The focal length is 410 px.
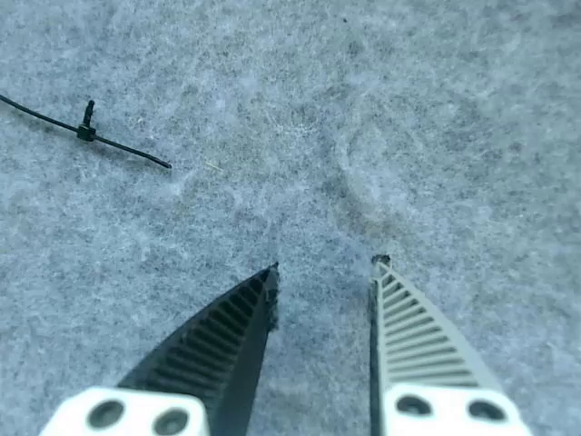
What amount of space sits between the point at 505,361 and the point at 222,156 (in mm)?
123

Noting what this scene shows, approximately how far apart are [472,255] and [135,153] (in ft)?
0.428

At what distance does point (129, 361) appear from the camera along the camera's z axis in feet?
0.509

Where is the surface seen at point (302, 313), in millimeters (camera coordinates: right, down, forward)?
(5, 36, 149)

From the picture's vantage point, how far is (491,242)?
0.468 ft

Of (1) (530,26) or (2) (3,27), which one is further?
(2) (3,27)

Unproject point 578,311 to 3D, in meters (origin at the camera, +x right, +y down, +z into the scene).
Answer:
(0.097, 0.032, 0.138)

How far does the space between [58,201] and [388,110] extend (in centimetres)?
13.4

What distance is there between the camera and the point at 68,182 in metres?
0.166

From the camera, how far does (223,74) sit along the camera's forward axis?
6.28 inches

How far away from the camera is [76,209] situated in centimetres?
16.4

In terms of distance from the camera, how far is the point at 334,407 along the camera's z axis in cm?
14.6

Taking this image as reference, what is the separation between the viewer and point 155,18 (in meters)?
0.167

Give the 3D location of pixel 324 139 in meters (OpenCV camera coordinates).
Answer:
(0.013, -0.029, 0.153)

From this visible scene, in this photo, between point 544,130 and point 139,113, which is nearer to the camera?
point 544,130

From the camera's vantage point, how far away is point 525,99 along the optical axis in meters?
0.145

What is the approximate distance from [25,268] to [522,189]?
190mm

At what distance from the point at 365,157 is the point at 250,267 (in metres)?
0.059

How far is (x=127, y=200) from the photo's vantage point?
160 millimetres

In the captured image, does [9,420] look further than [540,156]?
Yes

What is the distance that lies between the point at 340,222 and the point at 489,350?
6.6cm
